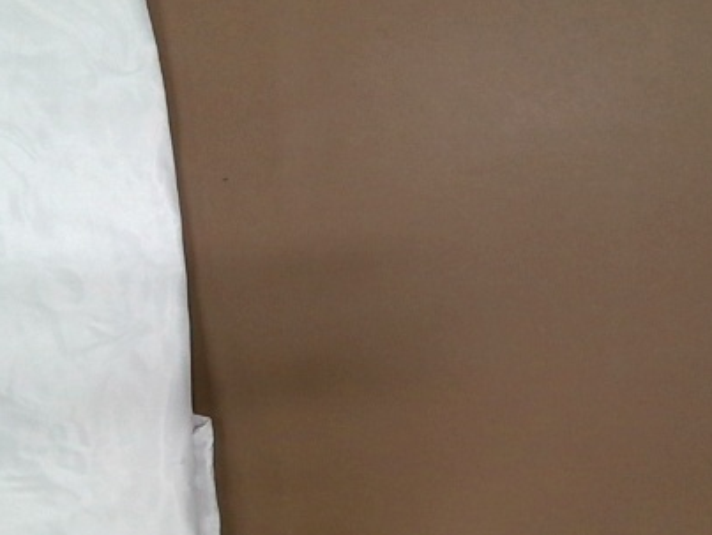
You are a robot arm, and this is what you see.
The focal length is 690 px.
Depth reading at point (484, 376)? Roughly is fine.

63 cm

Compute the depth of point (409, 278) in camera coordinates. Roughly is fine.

62 cm

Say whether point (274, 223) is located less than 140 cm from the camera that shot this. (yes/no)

yes

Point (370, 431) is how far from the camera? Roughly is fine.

65 cm

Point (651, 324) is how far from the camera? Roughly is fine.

61 cm

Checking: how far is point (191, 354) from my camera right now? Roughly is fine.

65 cm

